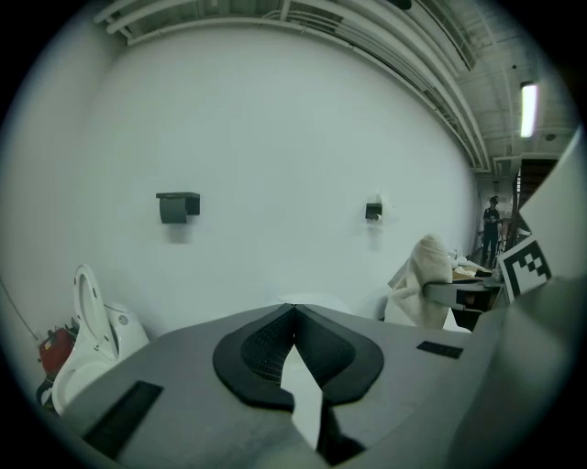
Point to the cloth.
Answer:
(419, 280)

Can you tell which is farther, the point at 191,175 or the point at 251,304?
the point at 251,304

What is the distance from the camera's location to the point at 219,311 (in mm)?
731

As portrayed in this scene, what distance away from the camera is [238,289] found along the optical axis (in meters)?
0.75

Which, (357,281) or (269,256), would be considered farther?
(357,281)

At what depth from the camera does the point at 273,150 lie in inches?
27.23

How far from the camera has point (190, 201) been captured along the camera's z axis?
0.57 metres

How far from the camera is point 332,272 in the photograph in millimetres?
898

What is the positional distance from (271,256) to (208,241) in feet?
1.18

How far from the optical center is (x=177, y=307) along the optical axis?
0.66 meters

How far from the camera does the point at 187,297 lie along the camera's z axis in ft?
2.21

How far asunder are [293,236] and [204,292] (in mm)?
628

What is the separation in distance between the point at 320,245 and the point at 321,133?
2.296ft

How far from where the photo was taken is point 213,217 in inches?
26.41

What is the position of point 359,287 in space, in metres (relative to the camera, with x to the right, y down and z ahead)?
(0.523, 0.433, 0.985)

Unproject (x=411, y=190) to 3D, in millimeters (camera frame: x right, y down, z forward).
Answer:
(1080, -387, 1013)

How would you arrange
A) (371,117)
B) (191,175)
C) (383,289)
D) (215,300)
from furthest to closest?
1. (383,289)
2. (371,117)
3. (215,300)
4. (191,175)

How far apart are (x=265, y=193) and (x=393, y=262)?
3.890ft
